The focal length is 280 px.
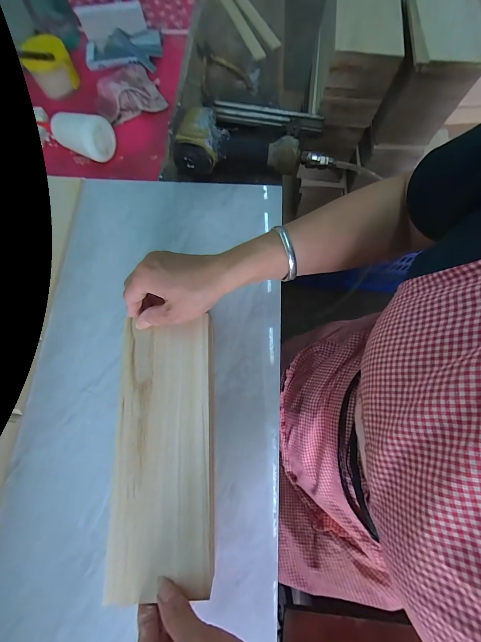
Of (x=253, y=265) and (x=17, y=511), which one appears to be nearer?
(x=253, y=265)

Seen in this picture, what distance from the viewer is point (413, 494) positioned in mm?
161

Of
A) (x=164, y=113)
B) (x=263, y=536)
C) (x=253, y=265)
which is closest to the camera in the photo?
(x=253, y=265)

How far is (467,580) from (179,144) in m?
0.53

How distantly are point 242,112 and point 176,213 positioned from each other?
8.76 inches

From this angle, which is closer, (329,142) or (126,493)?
(126,493)

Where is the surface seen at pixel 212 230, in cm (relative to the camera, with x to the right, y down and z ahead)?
(-4.4, -14.2, 43.5)

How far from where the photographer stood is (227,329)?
396 millimetres

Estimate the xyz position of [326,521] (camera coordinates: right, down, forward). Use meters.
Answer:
(0.120, 0.279, 0.388)

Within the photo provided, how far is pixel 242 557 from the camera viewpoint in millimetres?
320

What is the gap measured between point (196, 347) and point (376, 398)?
0.650 feet

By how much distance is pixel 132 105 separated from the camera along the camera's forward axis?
1.684ft

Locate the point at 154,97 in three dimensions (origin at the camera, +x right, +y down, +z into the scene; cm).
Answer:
(-16.4, -42.4, 52.8)

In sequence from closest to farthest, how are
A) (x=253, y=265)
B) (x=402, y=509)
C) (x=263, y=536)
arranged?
(x=402, y=509) → (x=253, y=265) → (x=263, y=536)

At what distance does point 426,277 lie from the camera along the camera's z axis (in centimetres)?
19.2

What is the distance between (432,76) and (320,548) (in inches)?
27.86

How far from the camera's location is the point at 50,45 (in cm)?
49.7

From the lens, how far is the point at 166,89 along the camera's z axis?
0.54m

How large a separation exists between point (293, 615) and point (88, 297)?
637 millimetres

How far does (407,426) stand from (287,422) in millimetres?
272

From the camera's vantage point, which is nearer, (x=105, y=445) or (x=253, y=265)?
(x=253, y=265)

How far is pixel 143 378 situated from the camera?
0.32 metres

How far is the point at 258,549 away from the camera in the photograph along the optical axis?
1.052ft
